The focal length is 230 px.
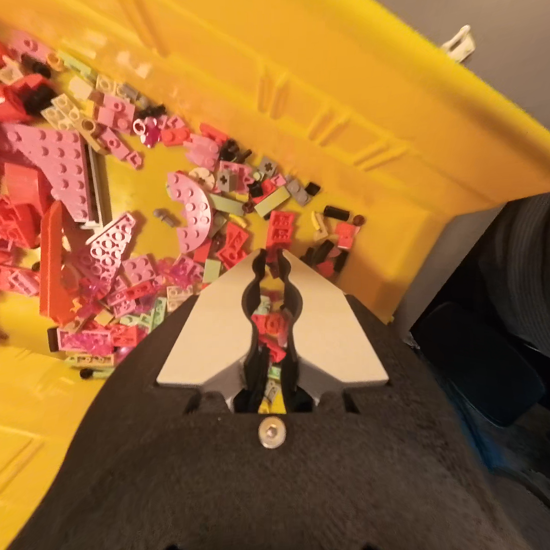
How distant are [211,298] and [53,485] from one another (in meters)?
0.061

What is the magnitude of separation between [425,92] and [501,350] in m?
0.379

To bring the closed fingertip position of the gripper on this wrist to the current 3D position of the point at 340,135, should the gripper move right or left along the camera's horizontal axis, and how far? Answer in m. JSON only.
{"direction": "right", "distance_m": 0.025}

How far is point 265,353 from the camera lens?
0.558ft

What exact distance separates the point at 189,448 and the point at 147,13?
0.395 ft

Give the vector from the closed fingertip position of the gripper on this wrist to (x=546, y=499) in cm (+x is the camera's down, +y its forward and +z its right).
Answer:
(17.5, 1.2, 19.3)

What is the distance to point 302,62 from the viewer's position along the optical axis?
0.064 metres

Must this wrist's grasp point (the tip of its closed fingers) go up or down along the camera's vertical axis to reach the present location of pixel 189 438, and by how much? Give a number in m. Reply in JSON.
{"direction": "down", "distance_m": 0.050}

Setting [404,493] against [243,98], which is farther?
[243,98]

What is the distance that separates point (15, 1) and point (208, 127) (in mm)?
83

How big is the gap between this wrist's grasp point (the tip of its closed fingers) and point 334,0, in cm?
11.3

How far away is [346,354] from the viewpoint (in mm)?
72

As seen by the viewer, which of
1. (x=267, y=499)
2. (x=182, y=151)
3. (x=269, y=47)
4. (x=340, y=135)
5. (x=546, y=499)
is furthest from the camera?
(x=546, y=499)

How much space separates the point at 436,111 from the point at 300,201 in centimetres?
9.3

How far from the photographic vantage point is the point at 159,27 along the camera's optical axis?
75 millimetres

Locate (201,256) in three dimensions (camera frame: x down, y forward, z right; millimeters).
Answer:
(-12, 150, -48)

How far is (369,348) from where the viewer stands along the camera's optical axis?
7.4cm

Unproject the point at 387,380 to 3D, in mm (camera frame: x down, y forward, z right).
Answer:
(30, 65, 32)

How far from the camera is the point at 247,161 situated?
0.144 meters

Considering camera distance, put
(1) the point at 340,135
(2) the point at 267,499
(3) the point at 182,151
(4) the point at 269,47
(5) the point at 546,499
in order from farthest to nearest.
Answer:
(5) the point at 546,499 → (3) the point at 182,151 → (1) the point at 340,135 → (4) the point at 269,47 → (2) the point at 267,499

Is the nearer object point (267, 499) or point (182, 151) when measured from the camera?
point (267, 499)

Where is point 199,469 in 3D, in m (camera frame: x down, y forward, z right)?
(0.038, 0.045, -0.015)

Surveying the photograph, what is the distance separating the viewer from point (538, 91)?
15.4 cm

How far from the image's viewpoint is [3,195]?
5.17 inches

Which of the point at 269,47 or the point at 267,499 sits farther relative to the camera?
the point at 269,47

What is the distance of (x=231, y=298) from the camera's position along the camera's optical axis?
9.4 centimetres

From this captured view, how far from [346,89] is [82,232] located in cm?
16.4
